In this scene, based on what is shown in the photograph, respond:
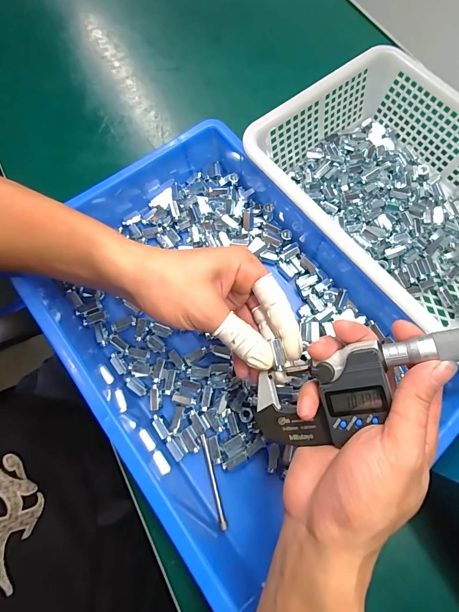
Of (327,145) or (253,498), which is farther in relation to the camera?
(327,145)

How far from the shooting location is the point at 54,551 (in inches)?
13.82

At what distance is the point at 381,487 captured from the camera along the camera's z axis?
172 mm

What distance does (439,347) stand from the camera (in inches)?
7.28

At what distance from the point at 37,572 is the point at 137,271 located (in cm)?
26.0

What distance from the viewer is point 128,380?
0.333 metres

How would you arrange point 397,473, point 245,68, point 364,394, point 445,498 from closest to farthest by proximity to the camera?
point 397,473 < point 364,394 < point 445,498 < point 245,68

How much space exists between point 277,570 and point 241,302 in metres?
0.154

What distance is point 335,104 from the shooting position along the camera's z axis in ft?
1.088

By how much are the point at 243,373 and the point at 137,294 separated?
95 millimetres

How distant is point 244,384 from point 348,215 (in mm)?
206

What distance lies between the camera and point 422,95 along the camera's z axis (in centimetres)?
31.2

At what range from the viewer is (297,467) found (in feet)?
0.718

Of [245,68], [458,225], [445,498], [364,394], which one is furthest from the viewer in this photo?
[245,68]

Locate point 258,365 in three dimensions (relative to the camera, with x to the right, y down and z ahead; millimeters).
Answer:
(22, 34, 228)

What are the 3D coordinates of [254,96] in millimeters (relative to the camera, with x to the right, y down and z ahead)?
(40, -329, 450)

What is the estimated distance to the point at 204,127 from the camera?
0.327 metres

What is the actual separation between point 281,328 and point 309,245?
0.137 m

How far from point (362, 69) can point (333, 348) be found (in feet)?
1.056

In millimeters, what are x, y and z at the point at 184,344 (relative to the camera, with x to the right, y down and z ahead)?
(-39, 29, 344)

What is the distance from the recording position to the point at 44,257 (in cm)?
25.7

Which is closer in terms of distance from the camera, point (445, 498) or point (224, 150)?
point (445, 498)

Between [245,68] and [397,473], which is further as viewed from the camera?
[245,68]
